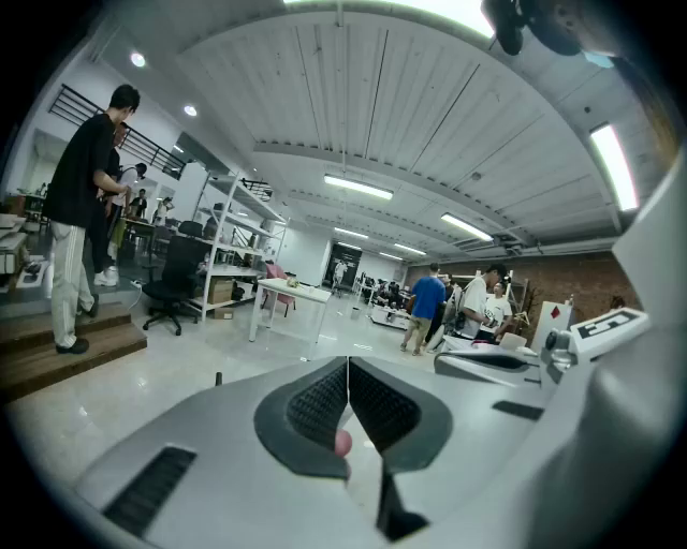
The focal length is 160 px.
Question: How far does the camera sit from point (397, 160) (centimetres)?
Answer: 208.0 centimetres

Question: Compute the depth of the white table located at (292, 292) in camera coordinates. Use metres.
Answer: 1.683 metres

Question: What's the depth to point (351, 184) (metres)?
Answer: 2.477 metres

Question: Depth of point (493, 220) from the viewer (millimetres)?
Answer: 2236 millimetres

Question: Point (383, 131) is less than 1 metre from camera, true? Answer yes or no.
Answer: no

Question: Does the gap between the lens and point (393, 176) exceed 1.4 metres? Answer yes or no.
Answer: yes

